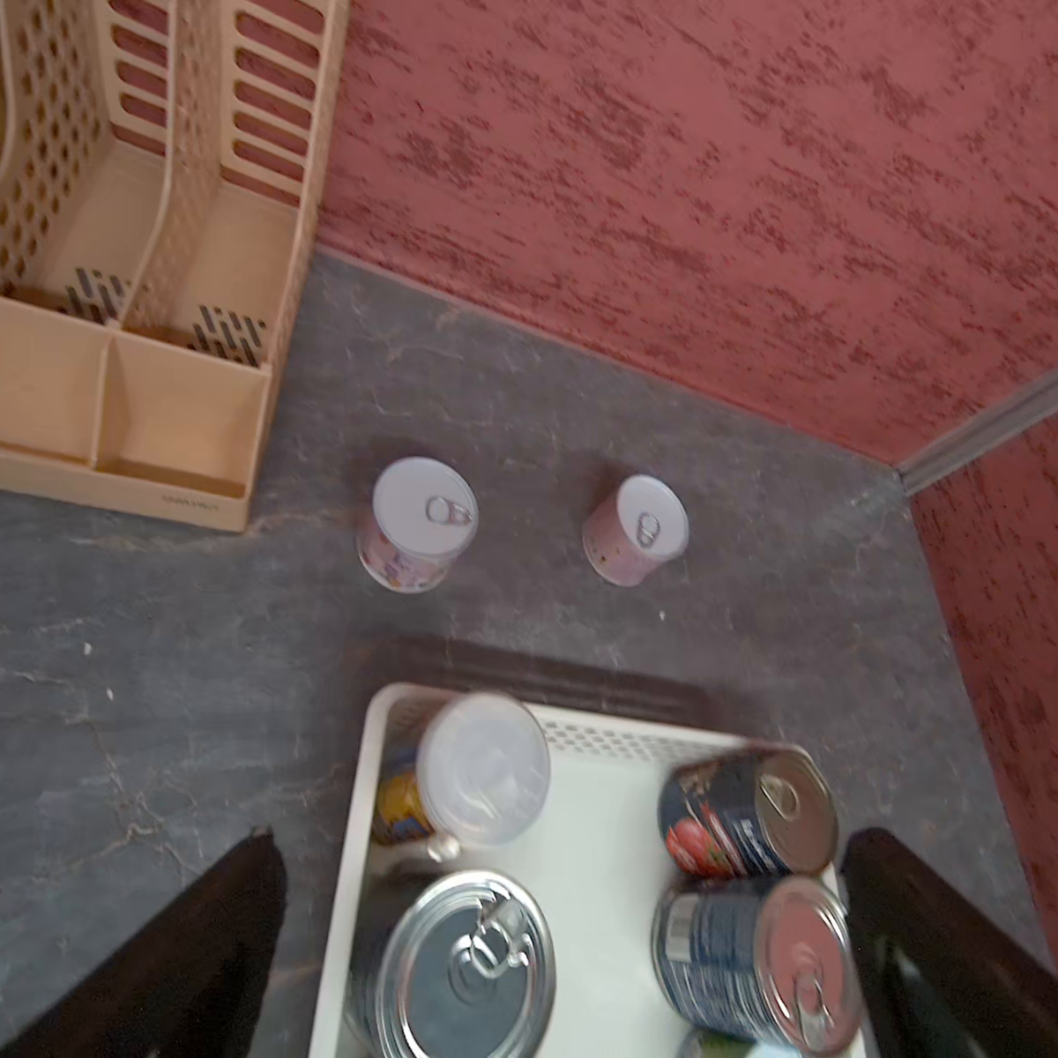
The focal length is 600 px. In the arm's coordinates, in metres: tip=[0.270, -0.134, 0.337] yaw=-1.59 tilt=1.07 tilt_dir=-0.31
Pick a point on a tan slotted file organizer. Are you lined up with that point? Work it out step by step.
Tan slotted file organizer: at (72, 368)
Spot straight below the gripper: (305, 886)
Error right in the image ≈ -0.190 m
Error up in the image ≈ 0.252 m
Image right, in the arm's axes = (cos(yaw), sin(yaw)) = (cos(-1.59), sin(-1.59)) = (-0.019, -1.000)
Image up, in the arm's axes = (-sin(yaw), cos(yaw)) = (1.000, -0.019)
Move = error right × image right + error up × image up = -0.190 × (-0.019, -1.000) + 0.252 × (1.000, -0.019) = (0.256, 0.185) m
New position = tip + move = (0.270, -0.134) + (0.256, 0.185) = (0.526, 0.051) m
Length of the move = √(0.256² + 0.185²) = 0.316 m
Lined up (within 0.02 m)? 0.316 ≥ 0.02, so no
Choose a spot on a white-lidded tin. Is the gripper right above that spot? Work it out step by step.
White-lidded tin: at (420, 523)
Spot straight below the gripper: (305, 886)
Error right in the image ≈ 0.027 m
Error up in the image ≈ 0.207 m
Image right, in the arm's axes = (cos(yaw), sin(yaw)) = (cos(-1.59), sin(-1.59)) = (-0.019, -1.000)
Image up, in the arm's axes = (-sin(yaw), cos(yaw)) = (1.000, -0.019)
Move = error right × image right + error up × image up = 0.027 × (-0.019, -1.000) + 0.207 × (1.000, -0.019) = (0.206, -0.031) m
New position = tip + move = (0.270, -0.134) + (0.206, -0.031) = (0.476, -0.165) m
Length of the move = √(0.206² + (-0.031)²) = 0.208 m
Lined up (within 0.02 m)? 0.208 ≥ 0.02, so no
